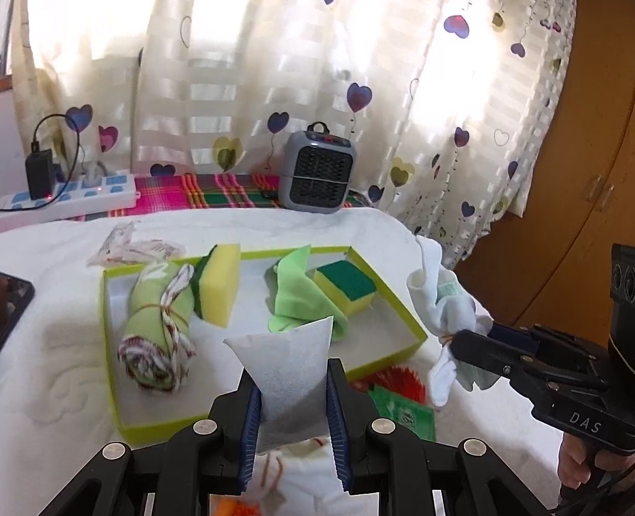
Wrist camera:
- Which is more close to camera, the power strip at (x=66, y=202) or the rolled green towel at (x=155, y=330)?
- The rolled green towel is closer.
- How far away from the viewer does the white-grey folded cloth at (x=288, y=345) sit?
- I'd estimate 10.3 cm.
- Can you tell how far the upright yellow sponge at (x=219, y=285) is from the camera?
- Somewhere near 23.2 cm.
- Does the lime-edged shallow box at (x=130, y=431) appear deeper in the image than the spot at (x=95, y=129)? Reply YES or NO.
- NO
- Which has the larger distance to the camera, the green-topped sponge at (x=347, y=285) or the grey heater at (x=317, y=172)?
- That would be the grey heater.
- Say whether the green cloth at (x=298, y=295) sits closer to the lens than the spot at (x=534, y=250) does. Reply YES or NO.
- YES
